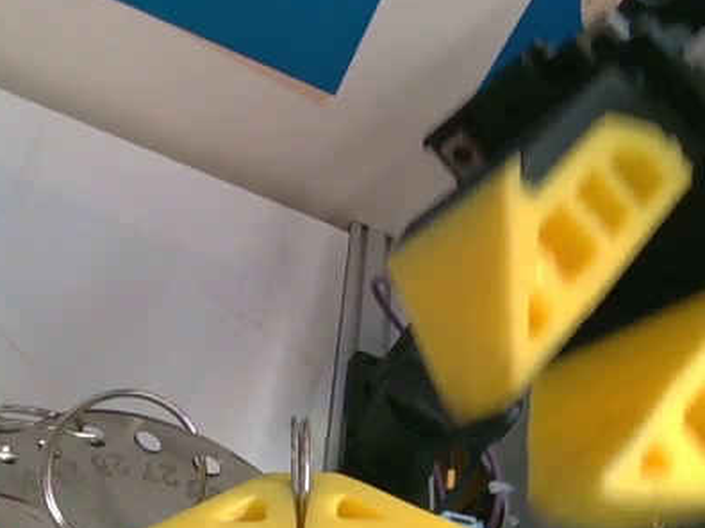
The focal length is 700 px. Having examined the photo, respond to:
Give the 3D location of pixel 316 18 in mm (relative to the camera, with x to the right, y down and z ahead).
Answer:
(-34, -233, 660)

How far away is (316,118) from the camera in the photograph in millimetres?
717

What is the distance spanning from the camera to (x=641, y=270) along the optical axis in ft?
0.55

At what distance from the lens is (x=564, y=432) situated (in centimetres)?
13.2

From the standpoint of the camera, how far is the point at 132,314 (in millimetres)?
536

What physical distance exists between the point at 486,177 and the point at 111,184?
0.58 meters

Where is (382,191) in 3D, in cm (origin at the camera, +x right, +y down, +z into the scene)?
(3.2, -7.8, 76.2)

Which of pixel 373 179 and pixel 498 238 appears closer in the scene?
pixel 498 238

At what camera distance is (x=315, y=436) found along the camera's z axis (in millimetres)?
531

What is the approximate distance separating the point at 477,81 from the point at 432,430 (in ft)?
1.22

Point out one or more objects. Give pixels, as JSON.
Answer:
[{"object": "thin silvery wire ring", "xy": [300, 452]}]

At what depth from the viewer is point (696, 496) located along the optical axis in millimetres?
115

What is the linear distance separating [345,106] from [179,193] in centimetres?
18.8

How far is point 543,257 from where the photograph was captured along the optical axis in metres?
0.12

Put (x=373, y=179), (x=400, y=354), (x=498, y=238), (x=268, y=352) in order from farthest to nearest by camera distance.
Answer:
(x=373, y=179), (x=268, y=352), (x=400, y=354), (x=498, y=238)

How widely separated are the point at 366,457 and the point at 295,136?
36.0 centimetres

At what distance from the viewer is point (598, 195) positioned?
5.11 inches

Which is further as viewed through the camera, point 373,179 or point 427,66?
point 373,179
